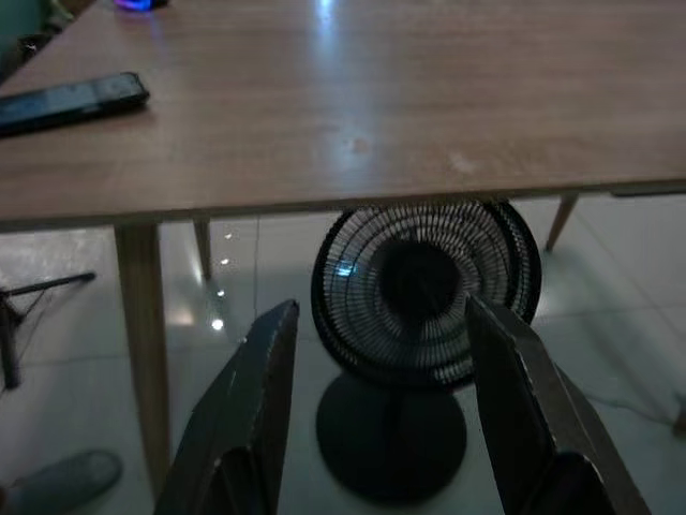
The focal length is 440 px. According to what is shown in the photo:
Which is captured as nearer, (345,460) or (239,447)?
(239,447)

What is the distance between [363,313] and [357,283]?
4.4cm

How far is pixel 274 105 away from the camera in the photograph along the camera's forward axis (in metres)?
0.429

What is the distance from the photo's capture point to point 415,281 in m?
0.619

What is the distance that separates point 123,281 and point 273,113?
24.3 centimetres

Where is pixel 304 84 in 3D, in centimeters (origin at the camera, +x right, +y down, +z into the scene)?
(-4.4, -18.3, 46.9)

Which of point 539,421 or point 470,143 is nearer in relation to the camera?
point 539,421

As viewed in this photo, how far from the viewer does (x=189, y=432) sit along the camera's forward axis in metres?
0.072

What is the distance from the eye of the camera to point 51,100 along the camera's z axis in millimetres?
399

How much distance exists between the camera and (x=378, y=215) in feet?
1.979

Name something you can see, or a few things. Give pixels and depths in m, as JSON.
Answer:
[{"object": "black floor fan", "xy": [424, 290], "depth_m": 0.618}]

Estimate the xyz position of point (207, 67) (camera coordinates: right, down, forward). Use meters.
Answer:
(-0.159, -0.215, 0.500)

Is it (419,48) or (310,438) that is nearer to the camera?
(419,48)

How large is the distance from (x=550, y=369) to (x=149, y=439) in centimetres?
65.4

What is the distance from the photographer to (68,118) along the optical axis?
1.283ft

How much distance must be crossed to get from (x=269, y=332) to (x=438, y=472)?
0.858 m

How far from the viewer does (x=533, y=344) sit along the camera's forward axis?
8.3 centimetres

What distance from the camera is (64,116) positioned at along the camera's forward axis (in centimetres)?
38.9
